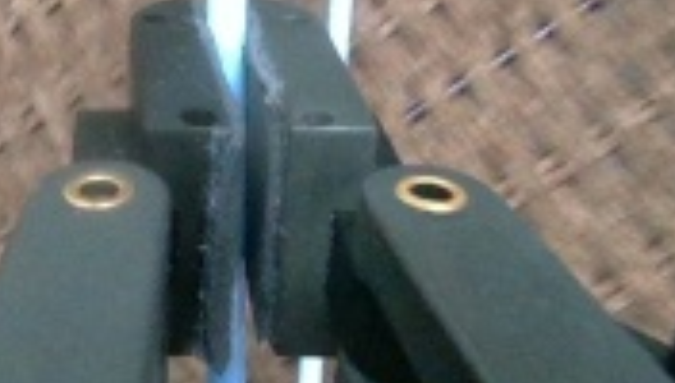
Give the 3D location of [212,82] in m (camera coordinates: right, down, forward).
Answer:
(-0.015, -0.013, 0.096)

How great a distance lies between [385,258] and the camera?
0.255 feet

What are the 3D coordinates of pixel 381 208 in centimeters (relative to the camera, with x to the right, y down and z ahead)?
(0.4, 0.2, 8.1)

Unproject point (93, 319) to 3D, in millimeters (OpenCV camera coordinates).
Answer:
(-19, 10, 62)

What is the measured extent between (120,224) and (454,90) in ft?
0.447

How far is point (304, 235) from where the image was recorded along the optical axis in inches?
3.53

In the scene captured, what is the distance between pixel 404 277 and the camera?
7.4 cm

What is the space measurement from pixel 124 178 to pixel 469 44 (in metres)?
0.137

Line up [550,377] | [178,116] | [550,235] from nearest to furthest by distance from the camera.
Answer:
[550,377] → [178,116] → [550,235]

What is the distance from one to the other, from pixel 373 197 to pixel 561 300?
1.9cm

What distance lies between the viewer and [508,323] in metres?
0.069

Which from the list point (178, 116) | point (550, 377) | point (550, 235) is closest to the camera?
point (550, 377)

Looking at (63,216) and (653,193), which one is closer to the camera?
(63,216)

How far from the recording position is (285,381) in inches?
7.25

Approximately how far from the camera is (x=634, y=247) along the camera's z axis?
19.4 cm

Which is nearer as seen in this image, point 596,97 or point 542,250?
point 542,250

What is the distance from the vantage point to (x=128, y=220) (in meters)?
0.074

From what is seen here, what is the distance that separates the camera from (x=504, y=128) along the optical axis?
0.198 m

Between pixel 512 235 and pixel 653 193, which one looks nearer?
pixel 512 235

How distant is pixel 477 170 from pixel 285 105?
0.368 ft

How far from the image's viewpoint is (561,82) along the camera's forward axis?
20.2 cm

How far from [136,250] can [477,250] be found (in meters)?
0.030

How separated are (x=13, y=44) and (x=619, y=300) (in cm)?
15.0
